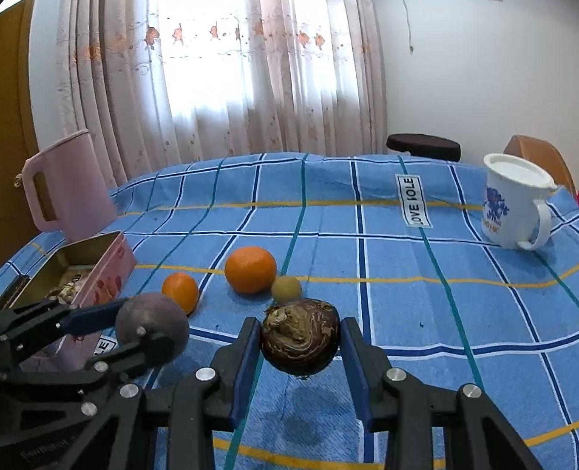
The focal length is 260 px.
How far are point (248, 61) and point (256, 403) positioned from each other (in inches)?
60.41

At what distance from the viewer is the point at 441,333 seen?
158 mm

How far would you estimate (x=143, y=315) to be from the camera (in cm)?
12.9

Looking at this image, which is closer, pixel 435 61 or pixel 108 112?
pixel 108 112

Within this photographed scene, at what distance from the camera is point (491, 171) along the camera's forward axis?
0.225 meters

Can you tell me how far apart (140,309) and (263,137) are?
1.415 m

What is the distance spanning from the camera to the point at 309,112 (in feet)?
5.264

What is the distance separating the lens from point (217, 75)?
113.0 cm

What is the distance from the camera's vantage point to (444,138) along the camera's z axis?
5.905 ft

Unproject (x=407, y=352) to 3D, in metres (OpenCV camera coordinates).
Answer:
(0.080, 0.078, 0.152)

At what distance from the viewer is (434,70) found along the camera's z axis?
1.707 metres

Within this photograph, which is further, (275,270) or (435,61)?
(435,61)

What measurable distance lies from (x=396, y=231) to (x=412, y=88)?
235.1 centimetres

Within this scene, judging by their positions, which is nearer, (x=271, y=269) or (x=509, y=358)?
(x=509, y=358)

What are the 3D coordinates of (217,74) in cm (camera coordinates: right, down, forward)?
(-37.5, -83.3, 112.6)

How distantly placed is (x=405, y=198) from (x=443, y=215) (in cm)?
5.9

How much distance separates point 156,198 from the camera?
18.32 inches

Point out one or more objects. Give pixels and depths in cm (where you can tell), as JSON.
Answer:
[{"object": "white mug", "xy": [512, 202], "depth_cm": 21.0}, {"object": "pink jug", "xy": [68, 190]}, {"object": "brown scaly bulb-like fruit", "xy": [300, 336], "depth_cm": 10.5}]
